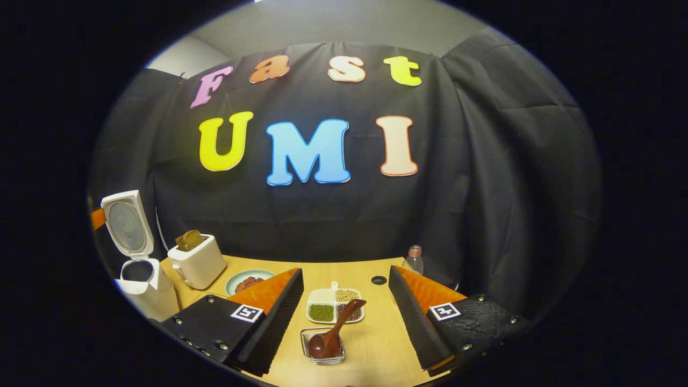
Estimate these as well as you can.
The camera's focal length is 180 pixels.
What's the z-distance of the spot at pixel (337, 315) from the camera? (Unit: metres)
about 0.354 m
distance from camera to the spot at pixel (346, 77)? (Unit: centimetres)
about 68.3 cm
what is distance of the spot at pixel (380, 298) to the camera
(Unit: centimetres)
about 42.8 cm
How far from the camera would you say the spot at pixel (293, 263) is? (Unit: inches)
about 25.2 in
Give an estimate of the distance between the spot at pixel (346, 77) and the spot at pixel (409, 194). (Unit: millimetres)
about 732 mm
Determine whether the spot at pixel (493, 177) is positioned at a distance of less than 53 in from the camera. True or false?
true
